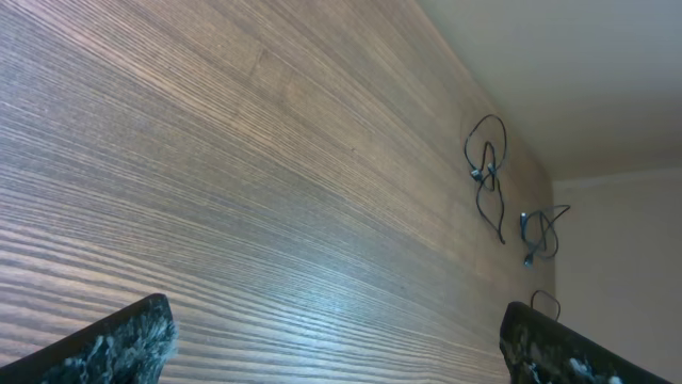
depth of the spot at x=19, y=268
[A] 19.6 centimetres
[B] 80.4 centimetres
[C] 39.7 centimetres
[A]
Checking: how far is the spot at x=139, y=160 from my camera right now?
[A] 24.7 centimetres
[B] 3.1 centimetres
[C] 6.3 centimetres
[D] 12.4 centimetres
[A]
distance the spot at x=319, y=44 and the spot at x=386, y=159
[A] 10.8 centimetres
[B] 7.2 centimetres
[C] 16.3 centimetres
[C]
I want to know how far the spot at x=386, y=159 is from the camera.
[A] 89.8 centimetres
[B] 45.5 centimetres
[B]
Is the spot at x=70, y=207 in excess of 40 centimetres from the lens?
[A] Yes
[B] No
[B]
Next, the distance between the spot at x=563, y=44 and the spot at x=139, y=160.
[A] 205.0 centimetres
[B] 99.3 centimetres
[C] 69.1 centimetres
[D] 142.7 centimetres
[C]
